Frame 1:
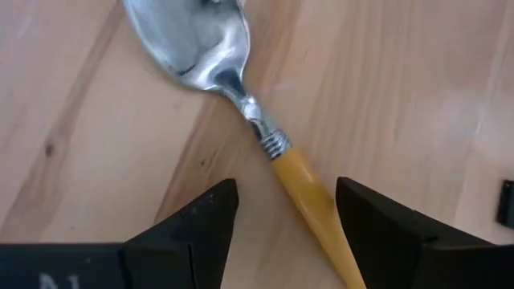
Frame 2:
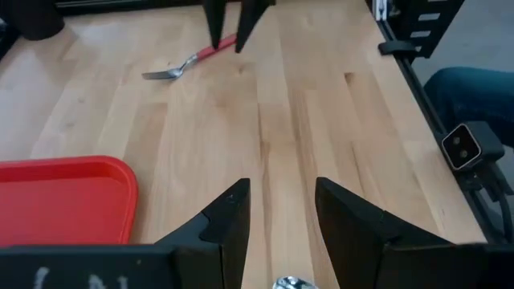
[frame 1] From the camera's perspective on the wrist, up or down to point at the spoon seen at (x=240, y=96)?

up

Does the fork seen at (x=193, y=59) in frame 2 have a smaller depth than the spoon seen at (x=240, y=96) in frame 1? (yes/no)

no

